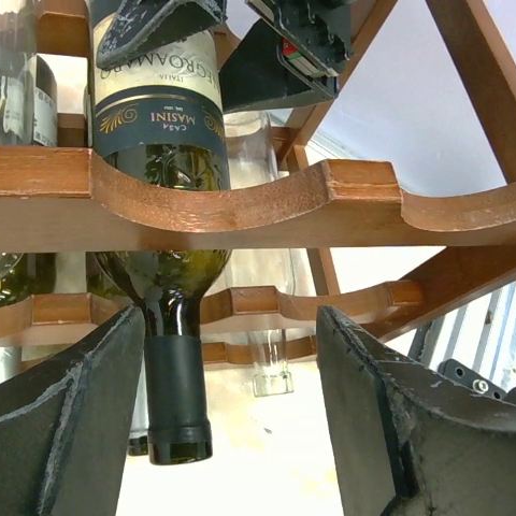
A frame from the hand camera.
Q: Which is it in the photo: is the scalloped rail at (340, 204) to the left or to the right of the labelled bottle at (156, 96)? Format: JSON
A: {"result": "right"}
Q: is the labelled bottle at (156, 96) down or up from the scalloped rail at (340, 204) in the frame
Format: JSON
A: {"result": "up"}
